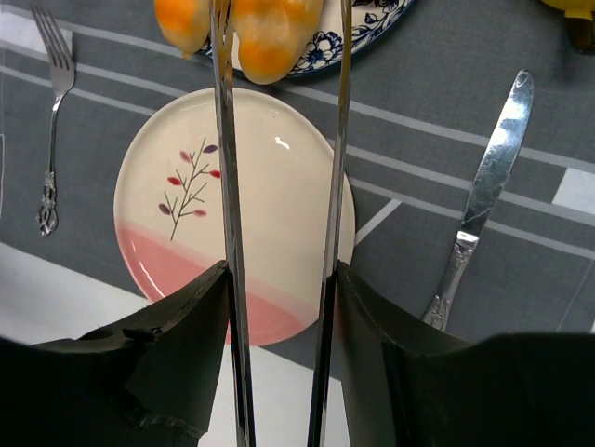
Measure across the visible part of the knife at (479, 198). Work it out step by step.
Physical span ≈ 1.7 cm
Endpoints: (469, 195), (494, 204)
Apparent span = √((494 − 469)² + (204 − 195)²) = 27 px
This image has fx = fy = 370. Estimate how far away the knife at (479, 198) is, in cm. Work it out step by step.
Depth = focal length × physical span ÷ apparent span = 370 × 1.7 ÷ 27 = 23.3 cm
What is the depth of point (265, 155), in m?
0.281
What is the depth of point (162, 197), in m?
0.309
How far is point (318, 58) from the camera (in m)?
0.246
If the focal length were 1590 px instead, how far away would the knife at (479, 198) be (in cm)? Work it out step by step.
Depth = focal length × physical span ÷ apparent span = 1590 × 1.7 ÷ 27 = 100.1 cm
